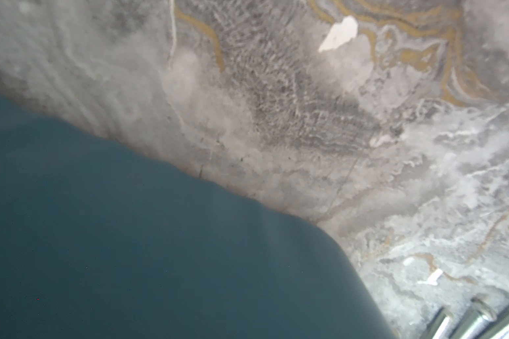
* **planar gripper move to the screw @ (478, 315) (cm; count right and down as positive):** (11, 4)
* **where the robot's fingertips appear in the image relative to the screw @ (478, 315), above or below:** above
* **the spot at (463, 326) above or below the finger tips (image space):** below
